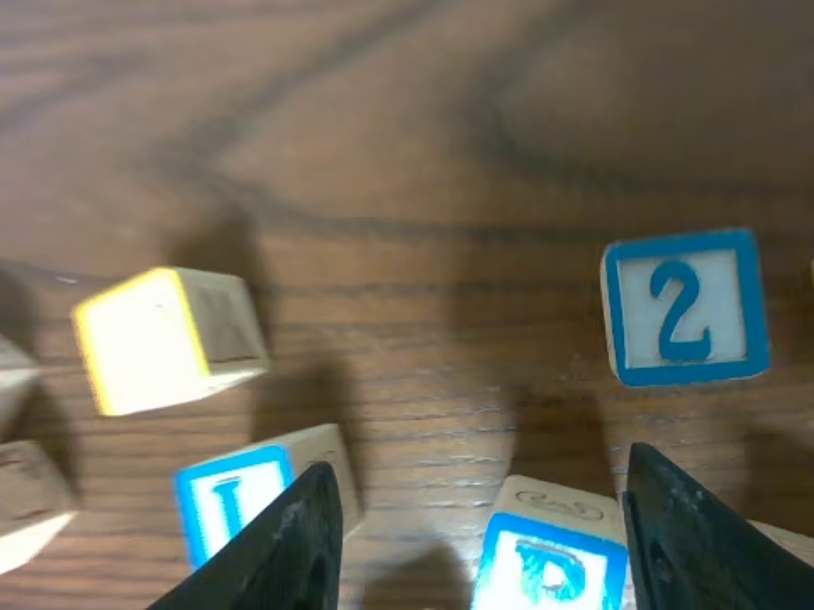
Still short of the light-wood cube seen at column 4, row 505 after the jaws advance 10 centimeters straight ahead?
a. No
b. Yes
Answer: a
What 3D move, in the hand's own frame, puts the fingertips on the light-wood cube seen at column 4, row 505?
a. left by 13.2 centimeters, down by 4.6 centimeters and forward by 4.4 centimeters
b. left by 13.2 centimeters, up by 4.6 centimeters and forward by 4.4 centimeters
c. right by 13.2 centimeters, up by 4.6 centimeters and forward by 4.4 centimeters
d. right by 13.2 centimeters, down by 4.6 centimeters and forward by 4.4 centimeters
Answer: a
